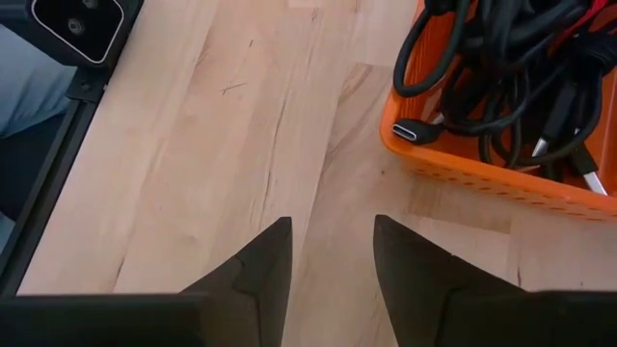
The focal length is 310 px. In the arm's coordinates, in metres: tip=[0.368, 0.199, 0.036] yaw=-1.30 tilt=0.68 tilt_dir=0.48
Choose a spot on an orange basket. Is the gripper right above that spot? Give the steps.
Orange basket: at (446, 160)
Spot straight below the gripper: (342, 241)
Error right in the picture ≈ 0.037 m
Error up in the picture ≈ 0.020 m
Picture right, in the arm's axes = (cos(yaw), sin(yaw)) = (cos(-1.30), sin(-1.30)) = (0.267, -0.964)
Picture up, in the arm's axes = (-sin(yaw), cos(yaw)) = (0.964, 0.267)
Move = error right × picture right + error up × picture up = 0.037 × (0.267, -0.964) + 0.020 × (0.964, 0.267) = (0.029, -0.030) m
Goal = tip + move = (0.368, 0.199) + (0.029, -0.030) = (0.397, 0.169) m
Length of the move = √(0.029² + (-0.030)²) = 0.042 m
Lined up (within 0.02 m)? 0.042 ≥ 0.02, so no
